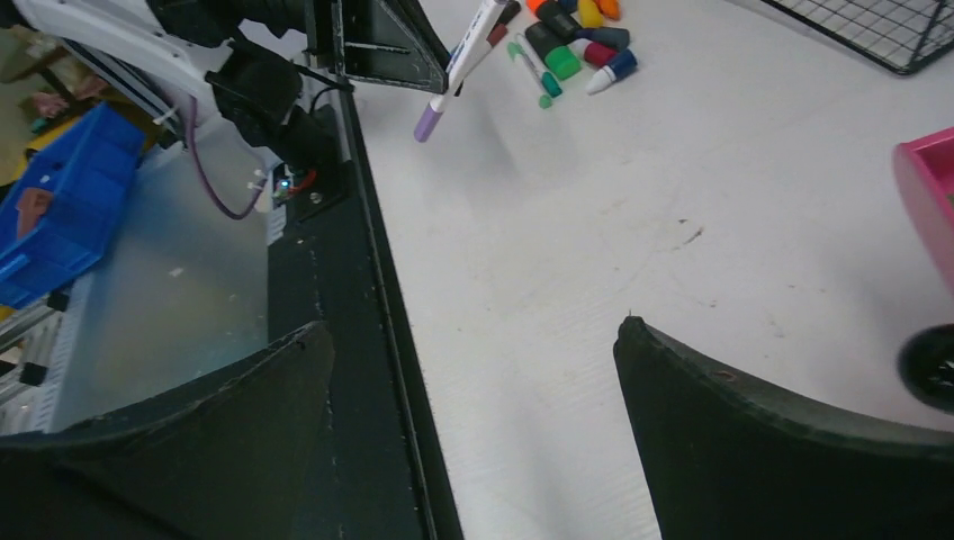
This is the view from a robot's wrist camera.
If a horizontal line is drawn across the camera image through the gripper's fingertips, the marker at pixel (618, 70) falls above it.
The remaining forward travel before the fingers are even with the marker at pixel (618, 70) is 0.350 metres.
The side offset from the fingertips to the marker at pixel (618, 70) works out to 0.131 metres right.
